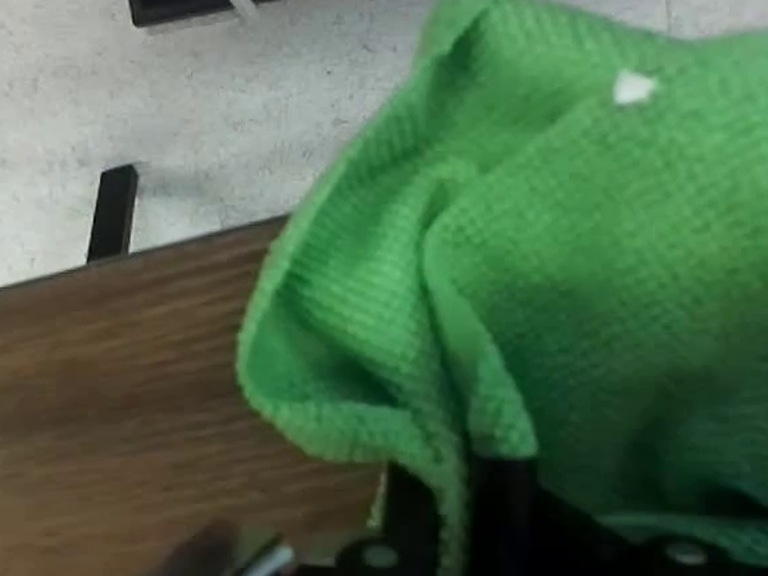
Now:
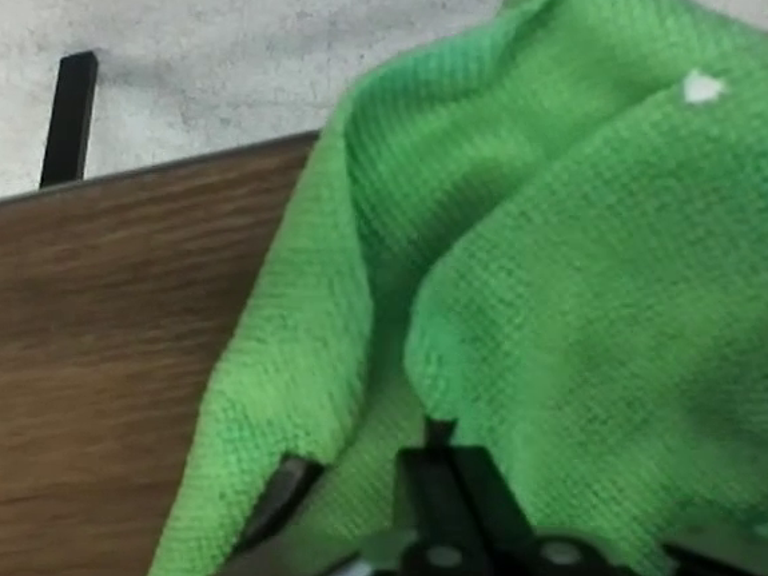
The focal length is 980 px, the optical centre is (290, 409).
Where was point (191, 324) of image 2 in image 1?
[242, 405]
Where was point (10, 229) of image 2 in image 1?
[44, 307]
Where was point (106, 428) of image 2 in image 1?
[149, 525]
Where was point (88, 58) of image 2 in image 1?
[128, 170]
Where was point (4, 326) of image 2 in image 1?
[38, 415]
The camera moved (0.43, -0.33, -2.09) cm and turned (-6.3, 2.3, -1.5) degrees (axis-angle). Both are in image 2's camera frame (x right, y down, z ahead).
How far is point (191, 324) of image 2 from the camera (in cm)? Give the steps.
Same point in image 1: (242, 405)
Lens distortion: small
With the camera's turn undone = (242, 405) rotated by (6.3, -2.3, 1.5) degrees = (204, 295)
Disparity in y = 295 - 324 = -29 px
Pixels from centre = 295 - 409 = -114 px
Depth = (focal length × move down - pixels from centre × move ahead) / disparity = (980 × (-0.33) - (-114) × (-2.09)) / (-29) = (-323.4 - 238.26) / (-29) = -561.66 / (-29) = 19.4 cm
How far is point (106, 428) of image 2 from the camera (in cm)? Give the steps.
Same point in image 1: (149, 525)
Lens distortion: small
With the camera's turn undone = (149, 525) rotated by (6.3, -2.3, 1.5) degrees = (108, 413)
Disparity in y = 413 - 428 = -15 px
Pixels from centre = 413 - 409 = 4 px
Depth = (focal length × move down - pixels from centre × move ahead) / disparity = (980 × (-0.33) - 4 × (-2.09)) / (-15) = (-323.4 - (-8.36)) / (-15) = -315.04 / (-15) = 21.0 cm
